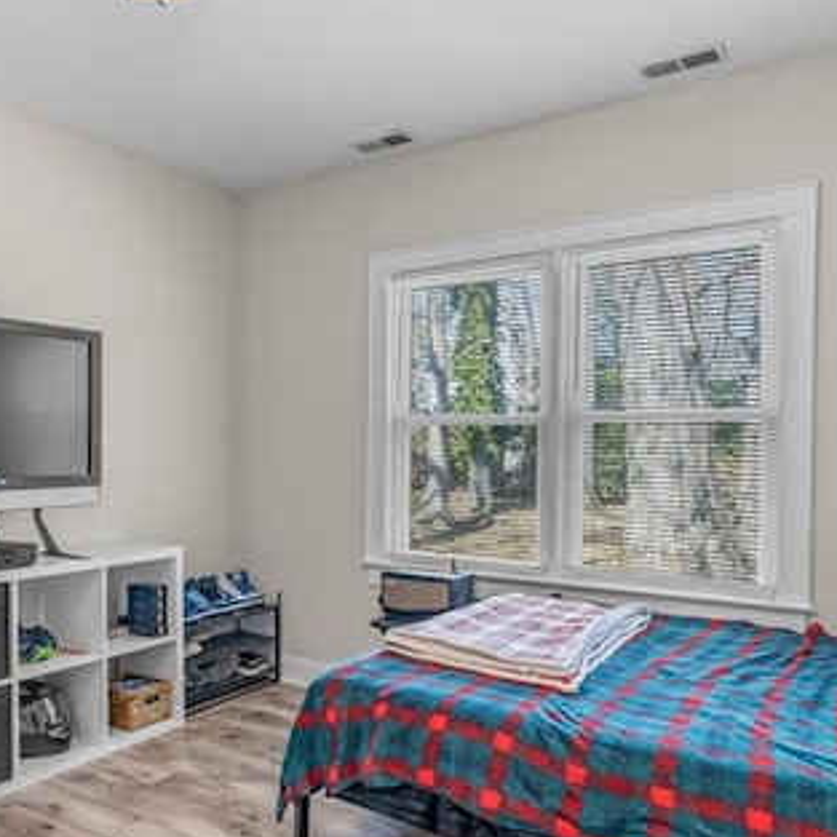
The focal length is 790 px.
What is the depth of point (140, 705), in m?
3.362
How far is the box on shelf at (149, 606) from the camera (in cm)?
347.0
